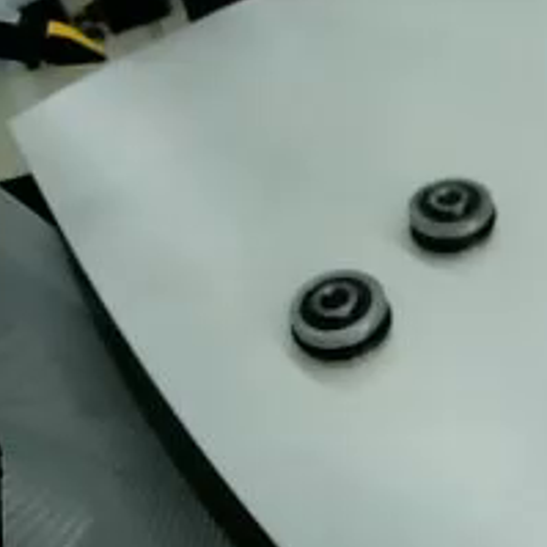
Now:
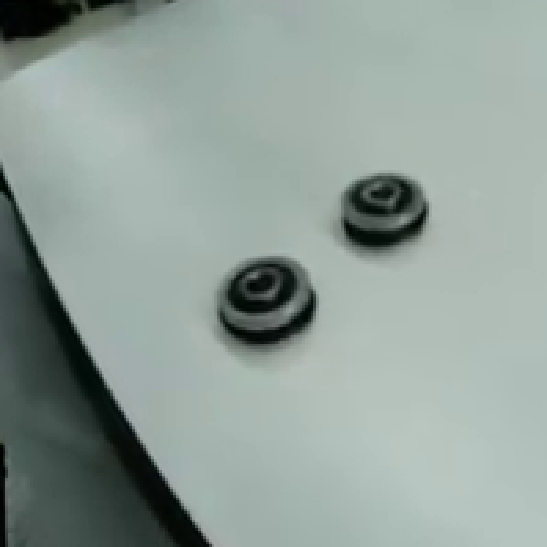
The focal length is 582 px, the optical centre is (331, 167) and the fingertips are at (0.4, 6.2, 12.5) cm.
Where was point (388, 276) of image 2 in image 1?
[460, 284]
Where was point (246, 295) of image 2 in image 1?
[319, 312]
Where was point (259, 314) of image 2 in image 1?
[334, 331]
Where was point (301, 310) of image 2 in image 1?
[377, 325]
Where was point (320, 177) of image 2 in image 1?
[378, 186]
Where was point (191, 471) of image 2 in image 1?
[267, 493]
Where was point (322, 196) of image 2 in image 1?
[387, 205]
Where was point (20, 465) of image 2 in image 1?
[76, 486]
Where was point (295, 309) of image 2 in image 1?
[371, 324]
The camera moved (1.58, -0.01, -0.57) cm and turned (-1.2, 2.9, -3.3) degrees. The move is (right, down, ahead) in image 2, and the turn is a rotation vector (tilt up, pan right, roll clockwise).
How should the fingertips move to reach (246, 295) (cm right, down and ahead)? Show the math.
Same point in image 1: (319, 312)
Lens distortion: small
Corrected for the turn = (319, 312) rotated by (1.2, -2.9, 3.3) degrees = (282, 298)
Disparity in x = 282 - 246 = 36 px
Pixels from centre = 282 - 331 = -49 px
Depth = (focal length * move right - pixels from centre * move ahead) / disparity = (582 * 1.58 - (-49) * (-0.57)) / 36 = (919.56 - 27.93) / 36 = 891.63 / 36 = 24.8 cm
Right of the camera ~ -3.7 cm
Down from the camera ~ 5.6 cm
From the fingertips = (right, down, depth) - fingertips = (-3.7, 5.6, 24.8) - (0.4, 6.2, 12.5) = (-4.1, -0.6, 12.3) cm
Is that point where the fingertips would close? no
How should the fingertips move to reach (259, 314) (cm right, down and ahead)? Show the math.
Same point in image 1: (334, 331)
Lens distortion: small
Corrected for the turn = (334, 331) rotated by (1.2, -2.9, 3.3) degrees = (296, 317)
Disparity in x = 296 - 259 = 37 px
Pixels from centre = 296 - 331 = -35 px
Depth = (focal length * move right - pixels from centre * move ahead) / disparity = (582 * 1.58 - (-35) * (-0.57)) / 37 = (919.56 - 19.95) / 37 = 899.61 / 37 = 24.3 cm
Right of the camera ~ -3.1 cm
Down from the camera ~ 6.3 cm
From the fingertips = (right, down, depth) - fingertips = (-3.1, 6.3, 24.3) - (0.4, 6.2, 12.5) = (-3.5, 0.1, 11.8) cm
Is that point where the fingertips would close? no
